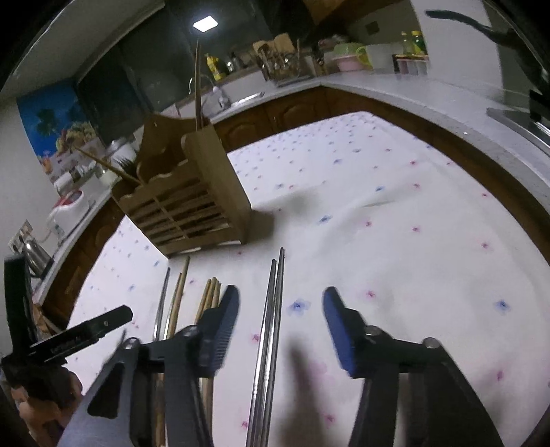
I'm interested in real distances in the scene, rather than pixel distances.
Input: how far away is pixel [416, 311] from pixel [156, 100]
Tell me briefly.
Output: Pixel [156, 100] and pixel [416, 311] are 2.28 m apart.
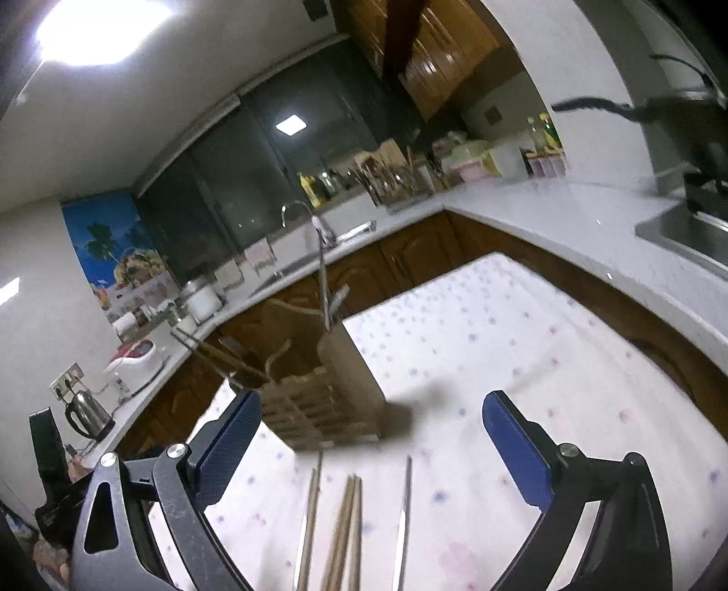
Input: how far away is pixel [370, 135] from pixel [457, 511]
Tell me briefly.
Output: Pixel [457, 511] and pixel [370, 135] are 2.02 m apart.
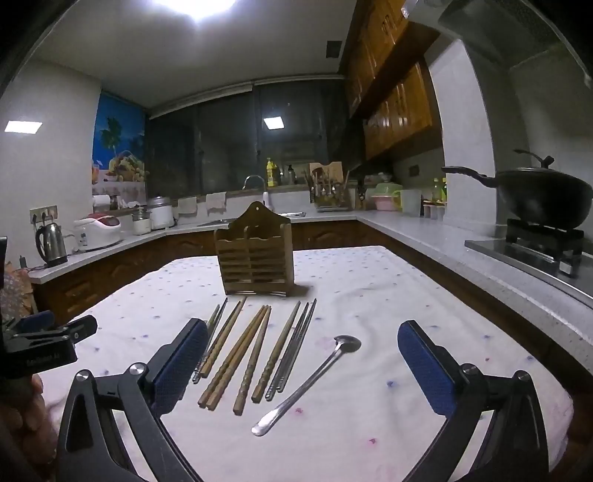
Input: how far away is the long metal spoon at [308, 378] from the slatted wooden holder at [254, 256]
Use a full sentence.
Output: The slatted wooden holder at [254, 256] and the long metal spoon at [308, 378] are 0.26 m apart.
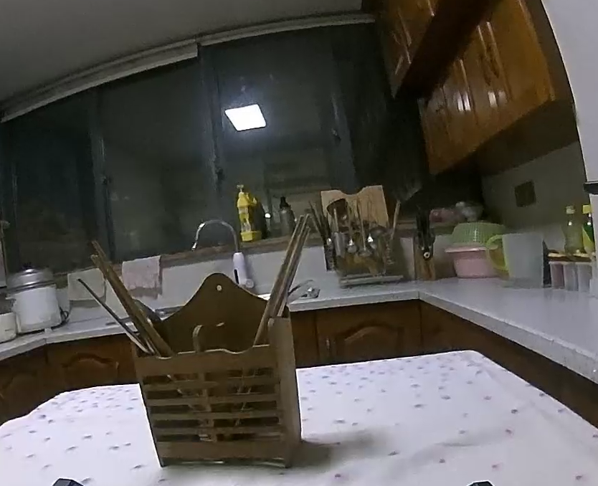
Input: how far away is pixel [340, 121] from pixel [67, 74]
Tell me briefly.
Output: Pixel [67, 74] and pixel [340, 121] are 1.60 m apart.
